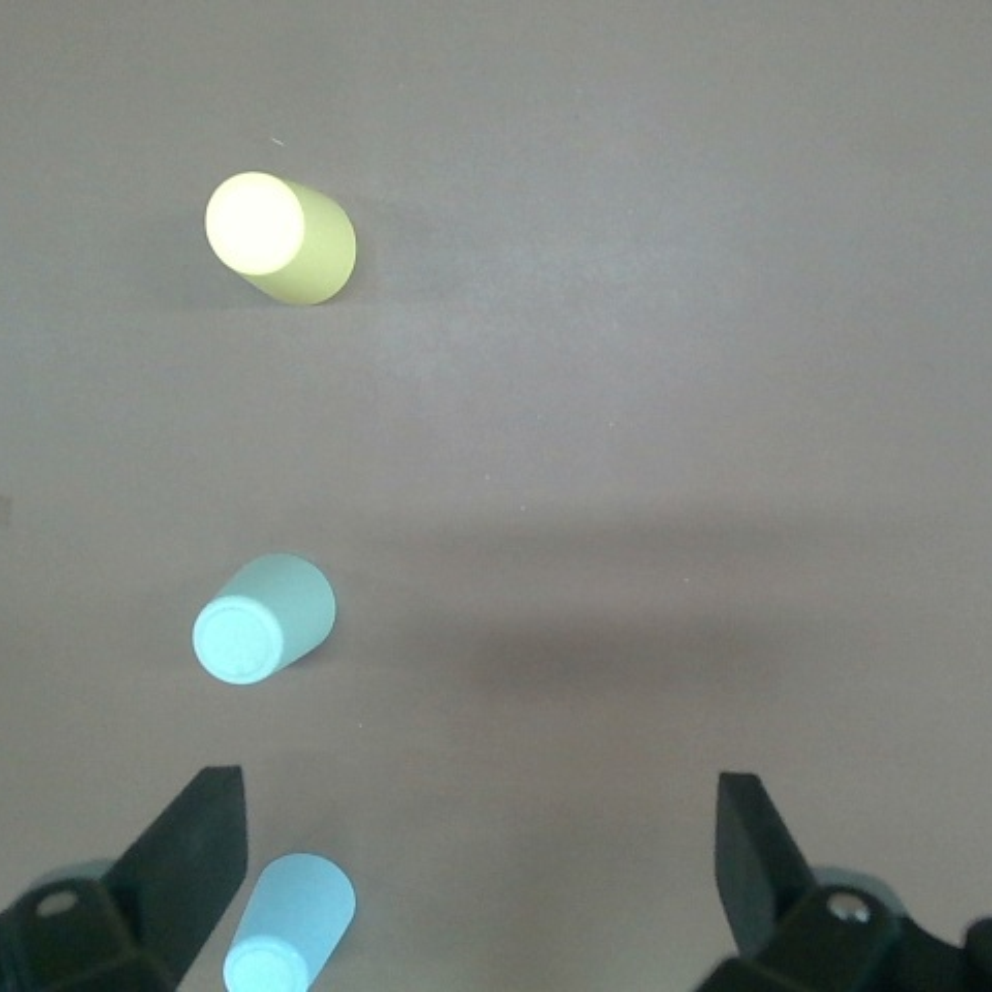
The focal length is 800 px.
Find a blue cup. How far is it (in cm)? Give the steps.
Location: (292, 924)
Endpoints: (244, 910), (334, 950)
Apparent span = sqrt((334 - 244)**2 + (950 - 910)**2) = 98 px
Physical span ~ 6.8 cm
Depth = focal length * physical span / apparent span = 800 * 6.8 / 98 = 55.5 cm
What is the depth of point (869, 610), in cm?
55.7
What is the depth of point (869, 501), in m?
0.547
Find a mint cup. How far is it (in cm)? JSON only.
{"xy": [261, 621], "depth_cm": 48.1}
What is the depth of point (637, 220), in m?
0.525
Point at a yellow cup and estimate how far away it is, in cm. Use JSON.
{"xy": [277, 234], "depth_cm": 44.7}
